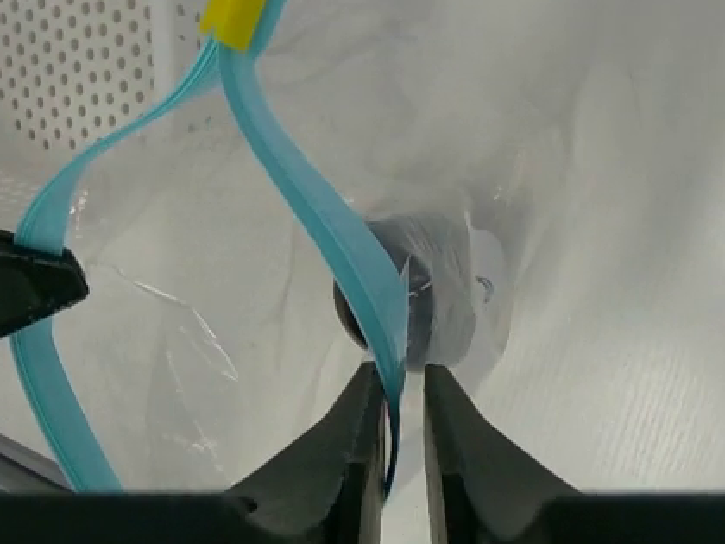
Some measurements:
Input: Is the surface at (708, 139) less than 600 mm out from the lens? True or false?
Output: True
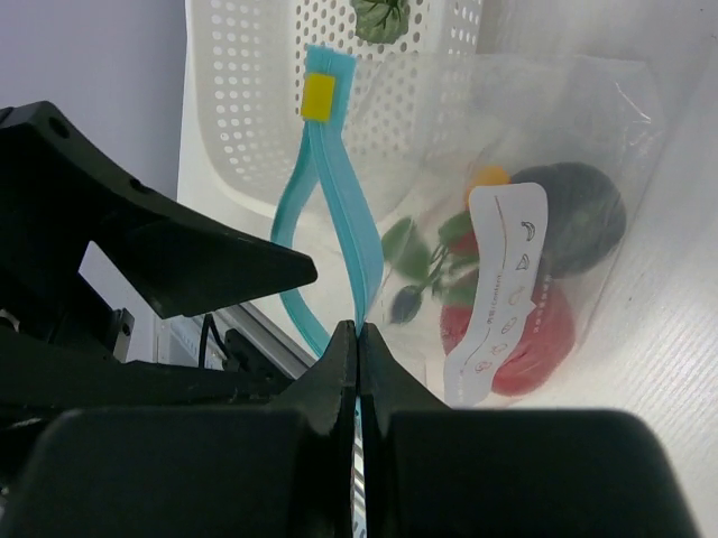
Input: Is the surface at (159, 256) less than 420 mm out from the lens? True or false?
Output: True
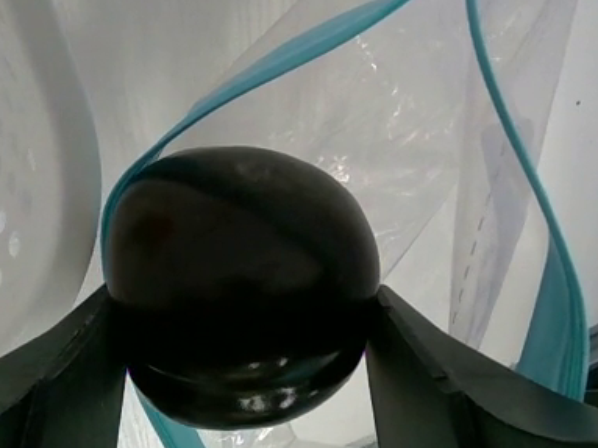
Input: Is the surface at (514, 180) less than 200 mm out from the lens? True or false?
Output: False
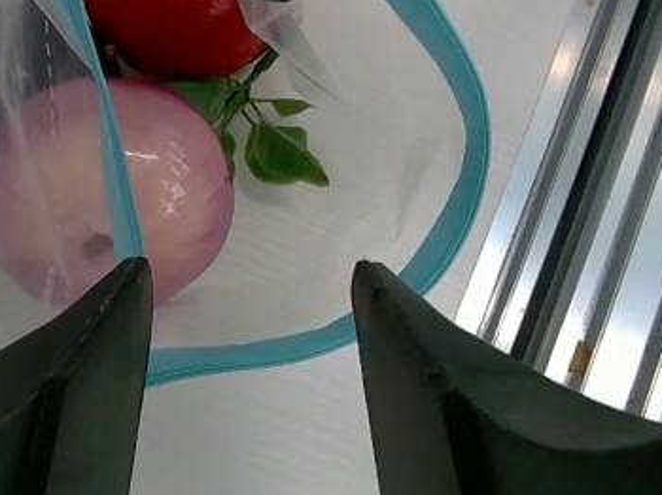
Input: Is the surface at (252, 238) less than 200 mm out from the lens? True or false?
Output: False
